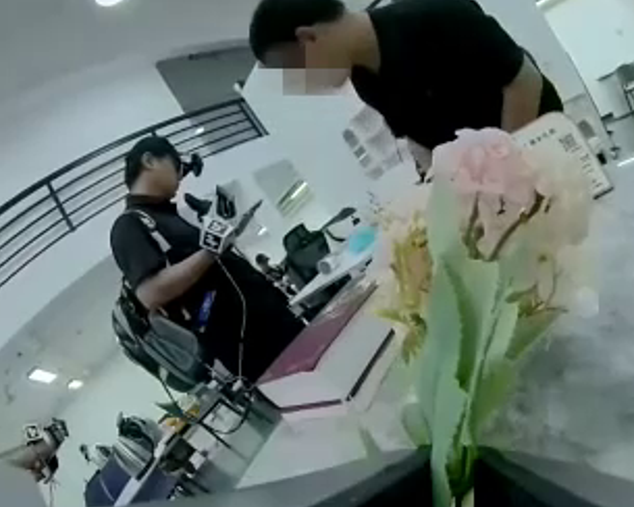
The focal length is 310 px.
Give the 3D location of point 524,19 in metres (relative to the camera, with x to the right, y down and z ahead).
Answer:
(1.695, -2.369, 2.243)

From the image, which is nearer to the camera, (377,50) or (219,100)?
(377,50)

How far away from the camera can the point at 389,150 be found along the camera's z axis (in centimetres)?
372.1

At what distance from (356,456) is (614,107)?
5.616m

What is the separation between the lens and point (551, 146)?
290 mm

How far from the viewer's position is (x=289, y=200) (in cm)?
509.3

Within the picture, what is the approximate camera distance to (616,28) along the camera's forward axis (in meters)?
2.742

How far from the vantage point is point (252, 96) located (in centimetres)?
496.8

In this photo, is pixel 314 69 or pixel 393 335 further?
pixel 314 69

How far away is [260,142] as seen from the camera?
5.129m

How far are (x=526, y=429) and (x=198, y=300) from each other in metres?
1.070

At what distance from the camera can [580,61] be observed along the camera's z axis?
330.2cm

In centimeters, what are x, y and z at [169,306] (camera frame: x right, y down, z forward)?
(-49.1, 15.9, 108.0)

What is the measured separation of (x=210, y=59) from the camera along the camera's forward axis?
5.634m

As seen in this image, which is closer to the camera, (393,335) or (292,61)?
(393,335)

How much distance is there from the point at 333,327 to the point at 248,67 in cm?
675.7

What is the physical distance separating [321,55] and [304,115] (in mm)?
3903

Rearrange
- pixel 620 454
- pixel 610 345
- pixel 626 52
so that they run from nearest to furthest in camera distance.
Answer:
pixel 620 454, pixel 610 345, pixel 626 52

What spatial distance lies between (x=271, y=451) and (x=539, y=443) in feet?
1.030

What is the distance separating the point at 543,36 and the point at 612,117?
248.1 cm

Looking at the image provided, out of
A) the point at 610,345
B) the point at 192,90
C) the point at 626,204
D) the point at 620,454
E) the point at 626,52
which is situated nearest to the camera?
the point at 620,454

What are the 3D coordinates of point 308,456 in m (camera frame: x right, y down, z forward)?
(-0.020, 0.182, 0.266)

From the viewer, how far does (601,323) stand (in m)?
0.128
